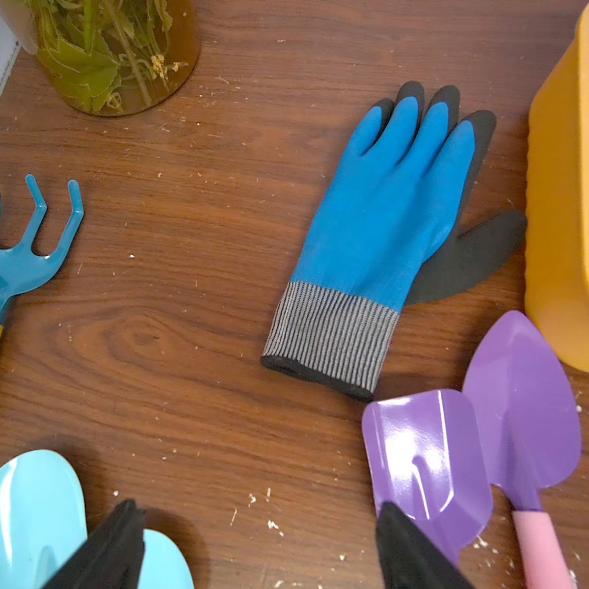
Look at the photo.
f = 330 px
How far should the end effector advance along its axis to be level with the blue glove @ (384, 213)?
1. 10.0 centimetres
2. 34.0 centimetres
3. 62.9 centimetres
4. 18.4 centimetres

4

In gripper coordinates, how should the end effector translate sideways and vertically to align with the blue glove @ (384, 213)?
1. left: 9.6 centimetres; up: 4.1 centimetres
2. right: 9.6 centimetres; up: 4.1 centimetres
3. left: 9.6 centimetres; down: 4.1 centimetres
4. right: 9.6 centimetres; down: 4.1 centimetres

2

